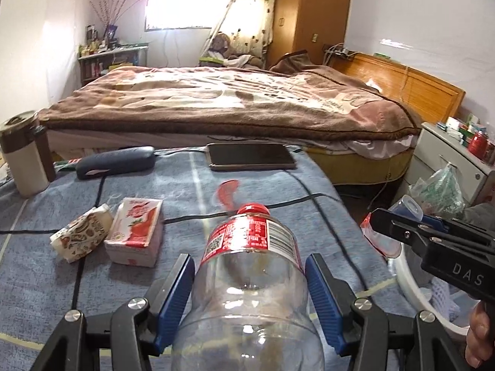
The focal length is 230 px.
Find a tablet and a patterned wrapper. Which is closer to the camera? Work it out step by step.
Tablet: pixel (252, 156), depth ≈ 41.8 cm
Patterned wrapper: pixel (81, 236), depth ≈ 20.1 cm
Comparison: 20.1 < 41.8
Closer to the camera: patterned wrapper
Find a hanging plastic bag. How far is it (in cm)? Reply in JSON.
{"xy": [438, 186], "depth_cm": 71.9}
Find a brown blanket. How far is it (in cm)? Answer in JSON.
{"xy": [233, 99], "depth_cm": 97.3}
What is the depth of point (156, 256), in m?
0.236
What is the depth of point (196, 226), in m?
0.278
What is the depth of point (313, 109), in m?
0.935
